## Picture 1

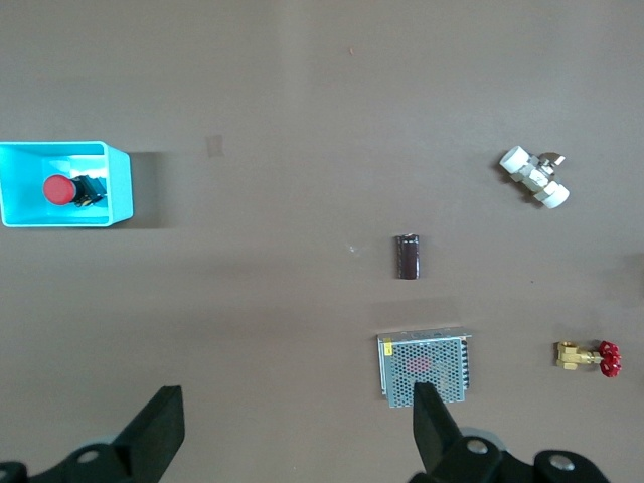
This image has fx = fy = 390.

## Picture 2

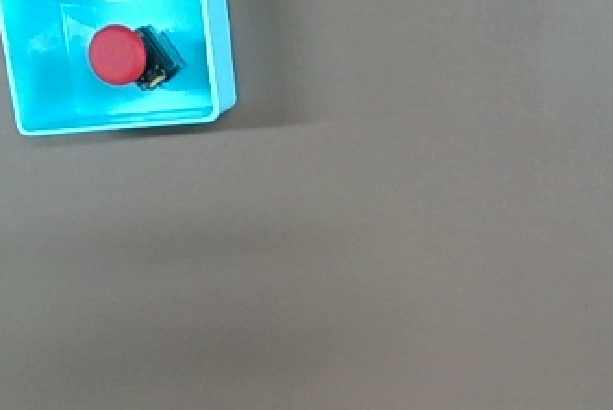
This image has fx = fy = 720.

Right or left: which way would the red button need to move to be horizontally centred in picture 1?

right

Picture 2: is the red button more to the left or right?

left

